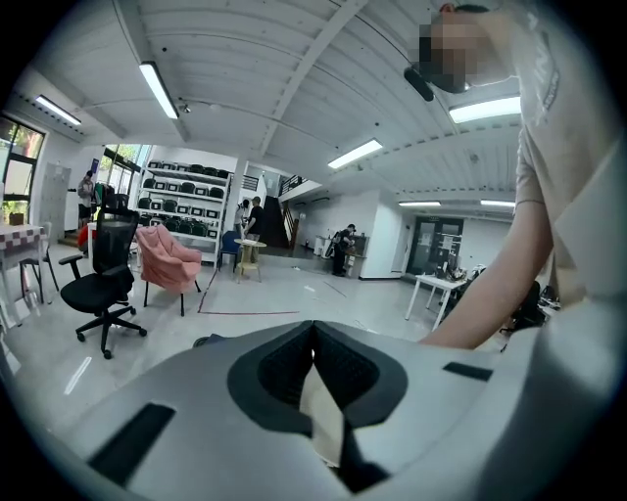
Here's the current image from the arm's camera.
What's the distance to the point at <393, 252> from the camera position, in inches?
Its depth is about 190.3 inches.

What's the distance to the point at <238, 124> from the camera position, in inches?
Its depth is about 82.8 inches.

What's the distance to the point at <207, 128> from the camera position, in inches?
Its depth is about 83.7 inches.

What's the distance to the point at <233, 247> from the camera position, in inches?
Its depth is about 114.9 inches.

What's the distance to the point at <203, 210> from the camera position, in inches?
Its depth is about 102.1 inches.

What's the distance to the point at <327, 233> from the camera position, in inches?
Its depth is about 222.7 inches.

